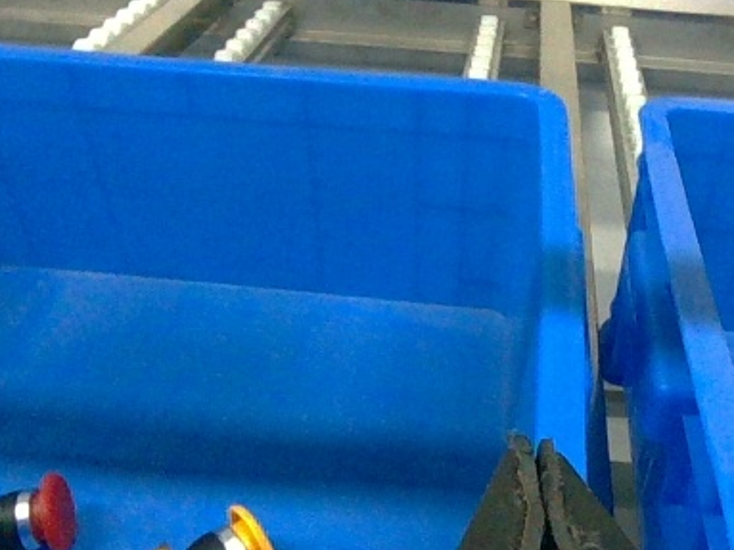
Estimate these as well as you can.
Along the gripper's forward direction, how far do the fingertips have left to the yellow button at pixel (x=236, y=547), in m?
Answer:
0.165 metres from the fingertips.
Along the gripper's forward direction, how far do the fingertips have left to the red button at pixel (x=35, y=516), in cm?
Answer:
17.7 centimetres from the fingertips.
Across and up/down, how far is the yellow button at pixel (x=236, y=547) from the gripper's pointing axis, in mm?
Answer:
Shift 109 millimetres left and 193 millimetres down.
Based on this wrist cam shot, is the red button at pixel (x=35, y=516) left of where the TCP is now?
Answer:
Yes.
